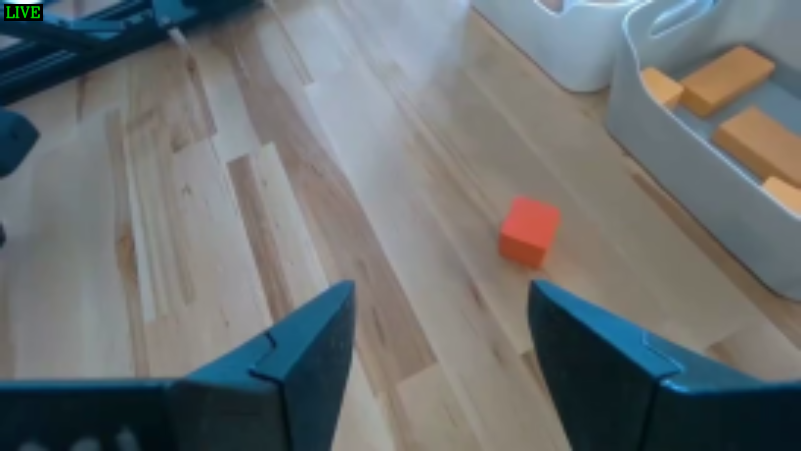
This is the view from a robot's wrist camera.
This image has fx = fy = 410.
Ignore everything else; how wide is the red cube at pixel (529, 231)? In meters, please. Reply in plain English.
For the red cube at pixel (529, 231), the width is 0.032 m.
